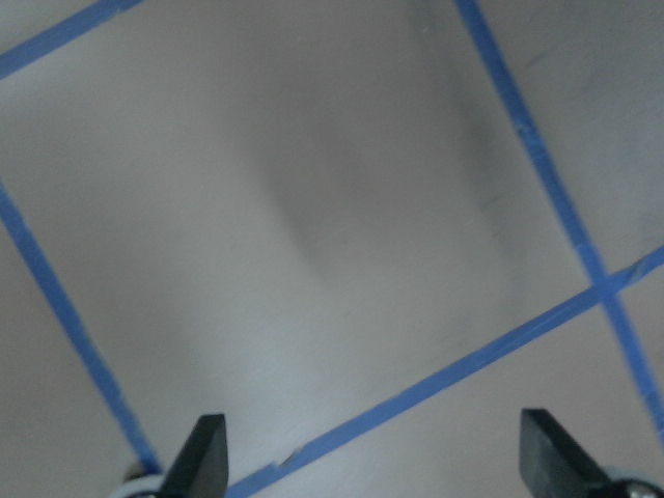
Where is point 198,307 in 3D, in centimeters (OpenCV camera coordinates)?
(-6.7, 2.9, 24.0)

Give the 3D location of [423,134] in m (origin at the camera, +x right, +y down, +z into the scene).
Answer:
(0.044, -0.057, 0.239)

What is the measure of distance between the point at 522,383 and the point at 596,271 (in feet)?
0.227

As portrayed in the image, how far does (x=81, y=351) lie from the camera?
23.9cm

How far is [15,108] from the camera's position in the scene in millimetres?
228

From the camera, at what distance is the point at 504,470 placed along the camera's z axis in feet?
0.835

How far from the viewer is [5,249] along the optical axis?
9.18 inches

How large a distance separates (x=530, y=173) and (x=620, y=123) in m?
0.053

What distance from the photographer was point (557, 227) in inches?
9.68

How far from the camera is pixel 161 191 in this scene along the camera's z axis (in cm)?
23.5

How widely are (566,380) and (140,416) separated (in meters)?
0.220

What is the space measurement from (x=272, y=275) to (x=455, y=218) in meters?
0.097

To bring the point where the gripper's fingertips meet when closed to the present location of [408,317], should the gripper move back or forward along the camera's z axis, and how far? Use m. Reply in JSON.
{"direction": "forward", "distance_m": 0.086}

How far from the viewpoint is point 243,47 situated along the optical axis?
23.2cm

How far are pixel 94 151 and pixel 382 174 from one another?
5.49 inches

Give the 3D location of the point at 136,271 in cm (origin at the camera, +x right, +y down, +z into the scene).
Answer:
(-9.7, 1.1, 23.7)

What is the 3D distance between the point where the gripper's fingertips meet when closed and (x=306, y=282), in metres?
0.095

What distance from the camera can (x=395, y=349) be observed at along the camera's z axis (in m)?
0.247

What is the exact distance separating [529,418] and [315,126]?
0.160 metres

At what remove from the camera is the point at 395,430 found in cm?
25.0

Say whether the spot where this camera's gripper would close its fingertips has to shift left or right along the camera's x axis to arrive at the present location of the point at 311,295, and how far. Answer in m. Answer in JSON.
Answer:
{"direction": "left", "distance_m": 0.023}

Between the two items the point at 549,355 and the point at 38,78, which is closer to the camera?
the point at 38,78

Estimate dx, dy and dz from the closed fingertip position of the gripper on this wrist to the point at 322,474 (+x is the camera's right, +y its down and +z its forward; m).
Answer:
(-0.018, 0.059, 0.090)
